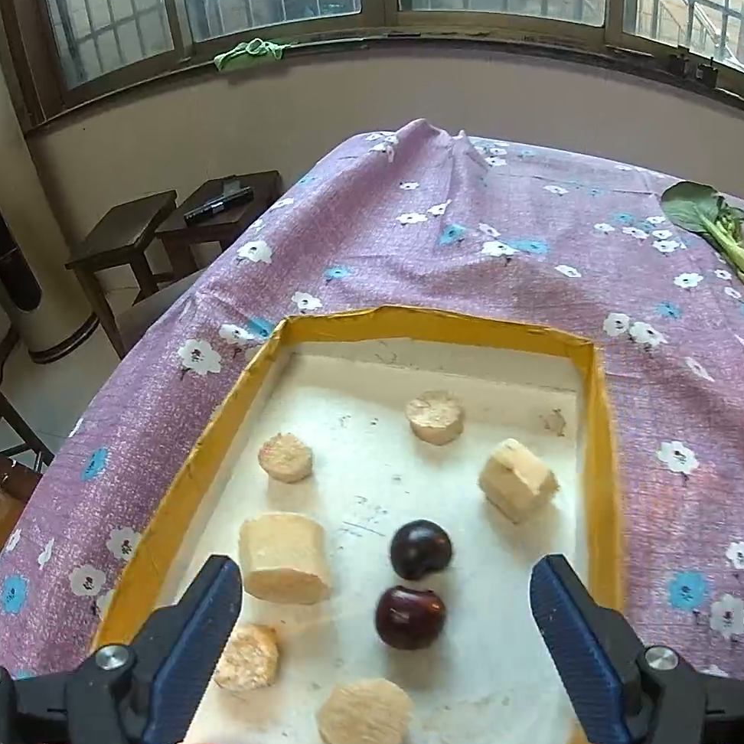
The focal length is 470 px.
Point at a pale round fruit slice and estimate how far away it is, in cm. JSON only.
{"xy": [435, 416], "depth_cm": 24.6}
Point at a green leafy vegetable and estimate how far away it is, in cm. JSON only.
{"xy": [695, 208], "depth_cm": 40.0}
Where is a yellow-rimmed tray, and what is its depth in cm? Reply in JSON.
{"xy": [495, 730], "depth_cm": 16.1}
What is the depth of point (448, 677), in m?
0.18
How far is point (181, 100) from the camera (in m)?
1.07
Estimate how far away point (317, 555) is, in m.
0.19
